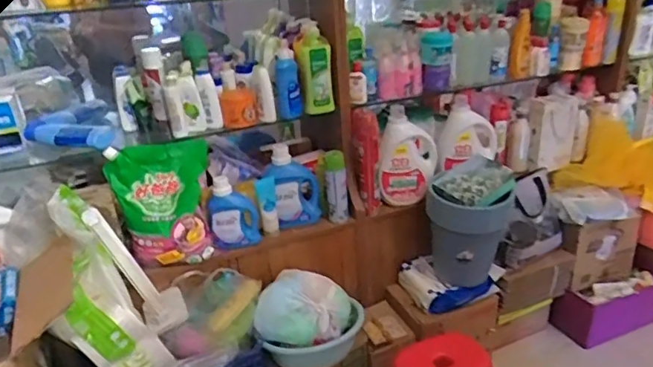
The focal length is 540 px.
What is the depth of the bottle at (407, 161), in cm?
186.1
